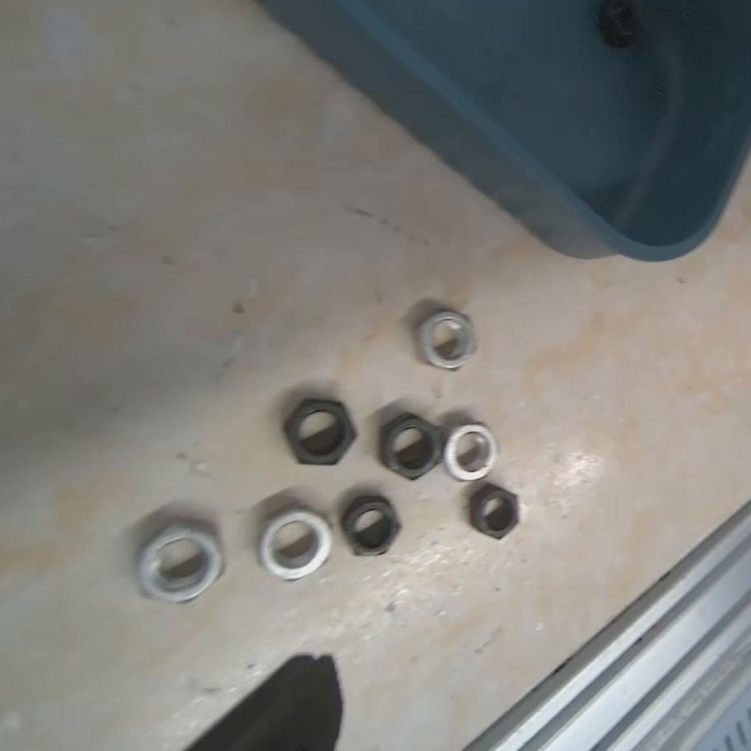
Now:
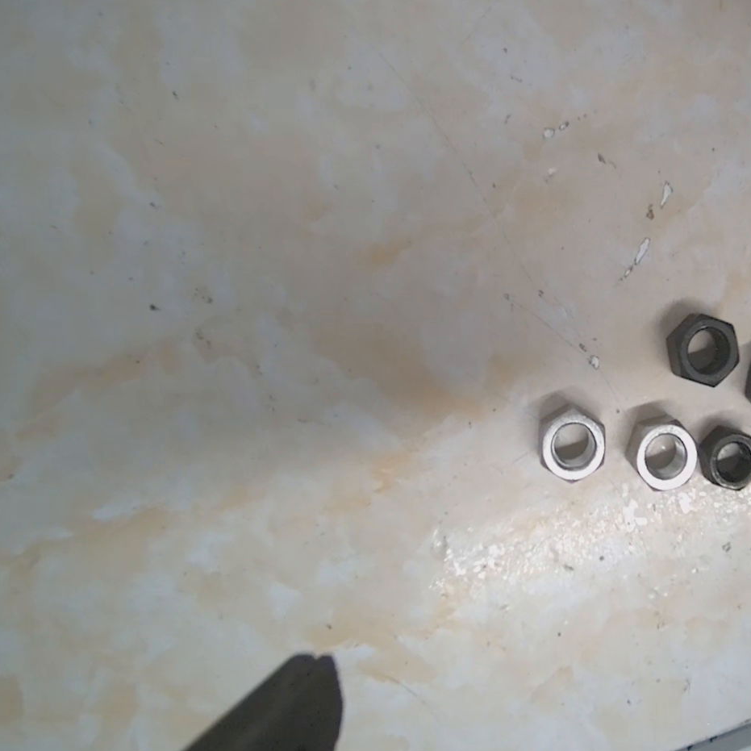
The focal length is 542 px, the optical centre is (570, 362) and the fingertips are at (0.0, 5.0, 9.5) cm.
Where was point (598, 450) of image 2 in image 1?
[214, 560]
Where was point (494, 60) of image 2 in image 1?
[0, 170]
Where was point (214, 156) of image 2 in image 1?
out of view
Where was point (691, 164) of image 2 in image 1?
[277, 256]
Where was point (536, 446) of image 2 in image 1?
[134, 577]
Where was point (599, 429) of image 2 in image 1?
[211, 538]
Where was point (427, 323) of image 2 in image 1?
out of view
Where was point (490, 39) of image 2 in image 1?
out of view
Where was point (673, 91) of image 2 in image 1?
[242, 188]
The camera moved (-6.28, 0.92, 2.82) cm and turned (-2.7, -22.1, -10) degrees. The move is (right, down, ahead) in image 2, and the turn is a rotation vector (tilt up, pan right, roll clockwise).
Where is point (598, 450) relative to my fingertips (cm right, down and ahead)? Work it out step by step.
In image 1: (214, 560)
Lens distortion: small
Without the rotation = (214, 560) rotated by (2.7, 22.1, 10) degrees = (444, 466)
Disparity in x = 444 - 598 = -154 px
Pixels from centre = 444 - 570 = -126 px
Depth = (focal length * move right - pixels from centre * move ahead) / disparity = (542 * (-6.28) - (-126) * 2.82) / (-154) = (-3403.76 - (-355.32)) / (-154) = -3048.44 / (-154) = 19.8 cm
Right of the camera ≈ 1.0 cm
Down from the camera ≈ 3.0 cm
Offset = (right, down, depth) - fingertips = (1.0, 3.0, 19.8) - (0.0, 5.0, 9.5) = (1.0, -2.0, 10.3) cm
Between the fingers? no
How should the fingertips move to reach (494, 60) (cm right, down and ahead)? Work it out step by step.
In image 1: (0, 170)
Lens distortion: small
Without the rotation = (0, 170) rotated by (2.7, 22.1, 10) degrees = (349, 131)
Disparity in x = 349 - 494 = -145 px
Pixels from centre = 349 - 570 = -221 px
Depth = (focal length * move right - pixels from centre * move ahead) / disparity = (542 * (-6.28) - (-221) * 2.82) / (-145) = (-3403.76 - (-623.22)) / (-145) = -2780.54 / (-145) = 19.2 cm
Right of the camera ≈ -2.7 cm
Down from the camera ≈ -10.1 cm
Offset = (right, down, depth) - fingertips = (-2.7, -10.1, 19.2) - (0.0, 5.0, 9.5) = (-2.7, -15.1, 9.7) cm
Between the fingers? no
